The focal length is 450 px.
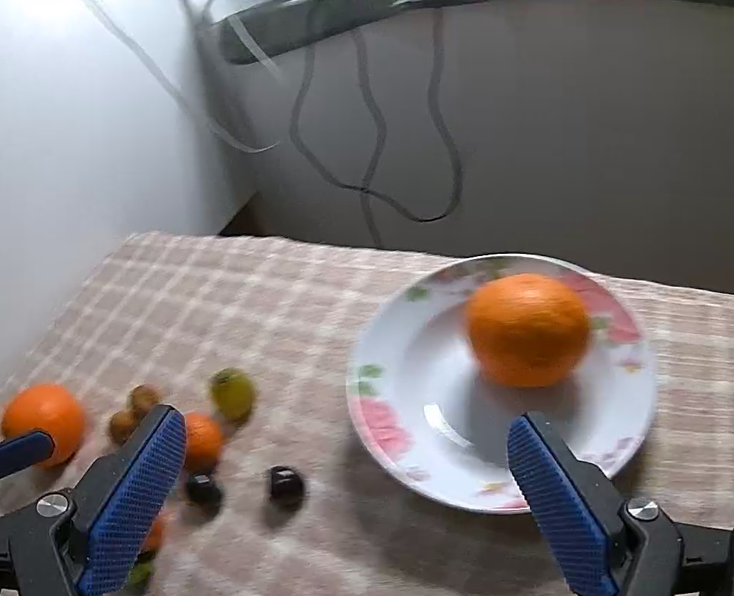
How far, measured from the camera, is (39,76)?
15.43 inches

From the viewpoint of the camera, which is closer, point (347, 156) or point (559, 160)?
point (559, 160)

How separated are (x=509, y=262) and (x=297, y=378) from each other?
0.169m

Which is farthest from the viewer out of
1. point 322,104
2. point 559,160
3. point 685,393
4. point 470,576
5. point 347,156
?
point 347,156

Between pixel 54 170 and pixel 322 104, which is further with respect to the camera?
pixel 322 104

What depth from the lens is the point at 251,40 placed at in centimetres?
55.9

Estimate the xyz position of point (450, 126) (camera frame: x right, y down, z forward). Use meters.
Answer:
(0.113, -0.228, 0.569)

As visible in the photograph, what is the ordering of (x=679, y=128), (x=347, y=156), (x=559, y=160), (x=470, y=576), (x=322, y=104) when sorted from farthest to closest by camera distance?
(x=347, y=156) > (x=322, y=104) > (x=559, y=160) > (x=679, y=128) > (x=470, y=576)

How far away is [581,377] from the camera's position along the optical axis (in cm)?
25.0

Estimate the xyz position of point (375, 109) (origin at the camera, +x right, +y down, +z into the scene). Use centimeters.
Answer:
(1.3, -25.4, 57.5)

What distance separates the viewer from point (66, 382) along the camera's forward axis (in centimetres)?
35.8

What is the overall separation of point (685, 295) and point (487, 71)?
0.360 metres

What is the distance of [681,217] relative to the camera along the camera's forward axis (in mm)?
515

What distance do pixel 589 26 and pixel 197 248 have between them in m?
0.511

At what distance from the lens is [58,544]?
0.057 m

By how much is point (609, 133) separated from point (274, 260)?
433mm

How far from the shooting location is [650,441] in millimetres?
217

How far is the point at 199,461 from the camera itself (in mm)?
258

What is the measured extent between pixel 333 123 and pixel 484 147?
0.216 meters

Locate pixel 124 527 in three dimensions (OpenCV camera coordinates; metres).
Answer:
(-0.047, 0.046, 0.072)

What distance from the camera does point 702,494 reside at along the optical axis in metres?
0.183

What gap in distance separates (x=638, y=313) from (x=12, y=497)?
51.7cm

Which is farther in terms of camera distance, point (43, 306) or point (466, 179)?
point (466, 179)
